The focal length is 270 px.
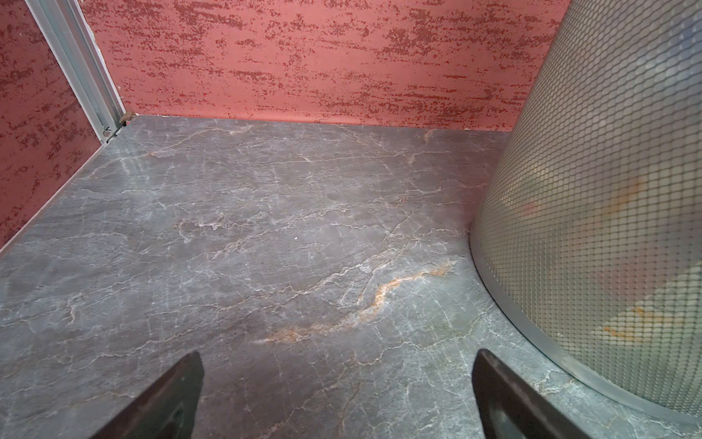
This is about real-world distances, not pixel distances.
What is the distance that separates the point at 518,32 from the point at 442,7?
118 mm

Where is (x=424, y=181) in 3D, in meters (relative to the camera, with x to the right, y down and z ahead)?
(0.089, -0.044, 0.339)

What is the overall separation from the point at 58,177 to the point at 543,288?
0.52m

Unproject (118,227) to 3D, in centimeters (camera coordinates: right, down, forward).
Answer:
(-21.4, 0.7, 24.0)

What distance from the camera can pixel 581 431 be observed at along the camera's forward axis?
6.6 cm

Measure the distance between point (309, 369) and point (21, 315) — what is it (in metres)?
0.20

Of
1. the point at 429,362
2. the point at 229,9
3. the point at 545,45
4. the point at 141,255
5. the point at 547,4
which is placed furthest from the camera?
the point at 545,45

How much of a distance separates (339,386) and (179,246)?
172 millimetres

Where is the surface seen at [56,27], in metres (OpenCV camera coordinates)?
(-0.346, -0.210, 0.294)

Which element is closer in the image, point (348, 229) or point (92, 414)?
point (92, 414)

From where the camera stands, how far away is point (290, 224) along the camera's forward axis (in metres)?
0.27

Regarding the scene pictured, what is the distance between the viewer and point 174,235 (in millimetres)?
241

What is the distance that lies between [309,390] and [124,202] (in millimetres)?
247

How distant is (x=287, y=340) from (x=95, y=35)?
0.44 m

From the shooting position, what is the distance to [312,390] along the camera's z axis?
175 millimetres

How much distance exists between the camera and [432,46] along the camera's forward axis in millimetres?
382

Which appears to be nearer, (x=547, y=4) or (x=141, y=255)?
(x=141, y=255)

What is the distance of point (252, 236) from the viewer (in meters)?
0.25

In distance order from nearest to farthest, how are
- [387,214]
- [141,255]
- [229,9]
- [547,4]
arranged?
[141,255] → [387,214] → [229,9] → [547,4]

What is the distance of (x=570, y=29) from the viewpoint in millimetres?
164

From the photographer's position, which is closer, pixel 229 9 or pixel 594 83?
pixel 594 83

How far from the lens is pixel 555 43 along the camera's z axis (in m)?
0.18

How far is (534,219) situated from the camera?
195 mm
